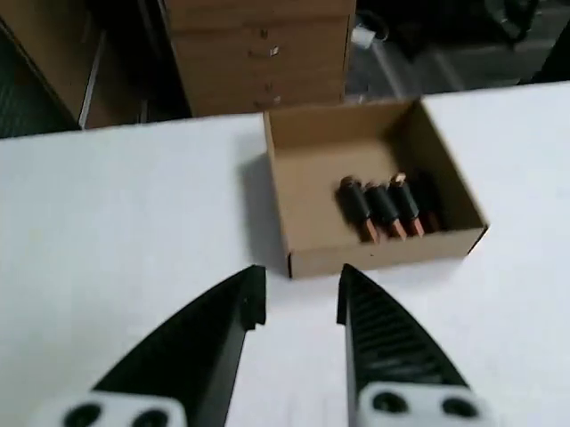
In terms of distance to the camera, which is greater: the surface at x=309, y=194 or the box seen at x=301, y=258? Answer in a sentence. When the surface at x=309, y=194 and the box seen at x=301, y=258 are compared by camera distance, the farther is the surface at x=309, y=194.
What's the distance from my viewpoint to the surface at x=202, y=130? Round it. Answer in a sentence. Measured from the camera, the surface at x=202, y=130 is 43 cm away.
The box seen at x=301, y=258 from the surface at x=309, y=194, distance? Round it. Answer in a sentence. The vector from the box seen at x=301, y=258 to the surface at x=309, y=194 has a length of 10 cm.
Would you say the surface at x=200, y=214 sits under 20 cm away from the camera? nope
